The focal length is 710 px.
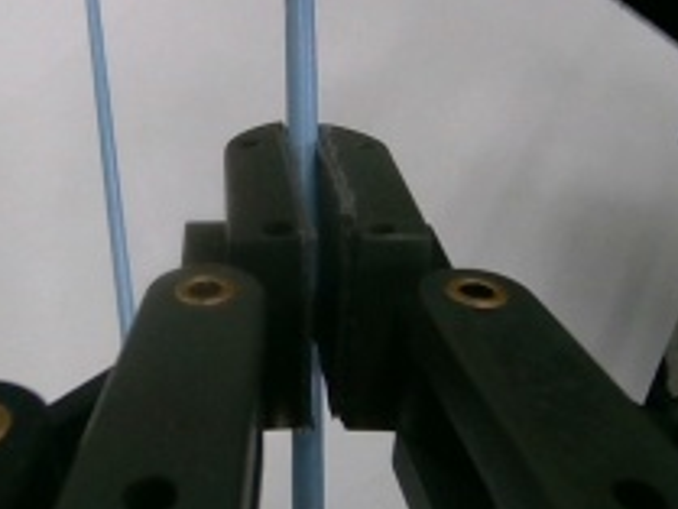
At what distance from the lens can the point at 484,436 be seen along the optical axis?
2.49 inches

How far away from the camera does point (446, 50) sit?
1.451ft

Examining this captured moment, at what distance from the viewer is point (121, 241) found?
0.999ft

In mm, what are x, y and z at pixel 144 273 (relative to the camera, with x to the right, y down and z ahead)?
(-86, 9, 304)

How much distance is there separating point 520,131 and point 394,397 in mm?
371

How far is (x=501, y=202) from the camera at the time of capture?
1.329 feet

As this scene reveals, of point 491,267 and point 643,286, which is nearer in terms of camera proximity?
point 491,267

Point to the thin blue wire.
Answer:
[303, 43]

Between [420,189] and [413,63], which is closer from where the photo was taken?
[420,189]

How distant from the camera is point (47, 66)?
1.080ft

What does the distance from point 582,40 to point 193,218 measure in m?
0.316

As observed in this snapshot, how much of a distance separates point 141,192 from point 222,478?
0.931ft

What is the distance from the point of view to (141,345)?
0.221ft

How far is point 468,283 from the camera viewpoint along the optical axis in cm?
8.1

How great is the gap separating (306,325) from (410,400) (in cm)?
1.6

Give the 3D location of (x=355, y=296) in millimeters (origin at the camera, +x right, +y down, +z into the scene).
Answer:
(2, 5, 86)

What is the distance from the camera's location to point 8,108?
1.021ft

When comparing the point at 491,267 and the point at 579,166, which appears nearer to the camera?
the point at 491,267
